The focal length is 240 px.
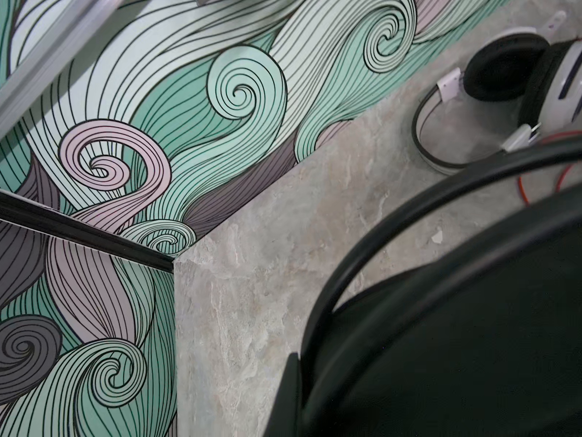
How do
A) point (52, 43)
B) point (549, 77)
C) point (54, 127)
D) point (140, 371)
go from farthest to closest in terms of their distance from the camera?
point (140, 371) → point (54, 127) → point (52, 43) → point (549, 77)

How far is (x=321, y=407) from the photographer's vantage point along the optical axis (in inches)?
2.31

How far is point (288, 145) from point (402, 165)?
25.8cm

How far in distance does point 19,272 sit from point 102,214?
0.158m

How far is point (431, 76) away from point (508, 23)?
146 millimetres

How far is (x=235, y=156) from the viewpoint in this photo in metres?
0.559

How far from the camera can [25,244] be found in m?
0.480

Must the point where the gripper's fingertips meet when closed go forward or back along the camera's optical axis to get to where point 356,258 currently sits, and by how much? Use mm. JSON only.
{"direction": "back", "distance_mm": 19}

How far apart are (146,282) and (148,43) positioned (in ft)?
1.623

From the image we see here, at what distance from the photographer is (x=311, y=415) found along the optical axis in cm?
6.0

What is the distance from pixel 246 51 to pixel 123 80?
199mm

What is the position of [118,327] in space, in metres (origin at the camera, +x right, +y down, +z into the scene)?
(-0.359, 0.213, 0.527)

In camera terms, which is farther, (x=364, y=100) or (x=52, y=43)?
(x=364, y=100)

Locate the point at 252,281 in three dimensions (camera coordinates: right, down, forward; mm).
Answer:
(-79, 122, 510)

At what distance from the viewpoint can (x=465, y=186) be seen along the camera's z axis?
0.060m

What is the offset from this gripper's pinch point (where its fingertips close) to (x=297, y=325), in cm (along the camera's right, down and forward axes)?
(0.7, 11.8, 32.3)

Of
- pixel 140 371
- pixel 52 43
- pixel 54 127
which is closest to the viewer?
pixel 52 43

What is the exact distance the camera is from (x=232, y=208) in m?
0.655

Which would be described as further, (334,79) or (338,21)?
(334,79)

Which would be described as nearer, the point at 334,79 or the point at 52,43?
the point at 52,43

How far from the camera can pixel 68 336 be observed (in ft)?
1.488

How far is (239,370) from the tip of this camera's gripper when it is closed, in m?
0.414

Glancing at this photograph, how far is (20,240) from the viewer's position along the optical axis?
18.78 inches

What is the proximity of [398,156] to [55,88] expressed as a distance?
22.04 inches

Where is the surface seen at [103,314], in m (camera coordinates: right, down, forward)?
(-0.382, 0.184, 0.519)

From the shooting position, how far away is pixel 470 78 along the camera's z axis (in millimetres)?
369

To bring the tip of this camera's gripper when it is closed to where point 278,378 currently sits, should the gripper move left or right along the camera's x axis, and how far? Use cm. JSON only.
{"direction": "left", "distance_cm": 2.4}
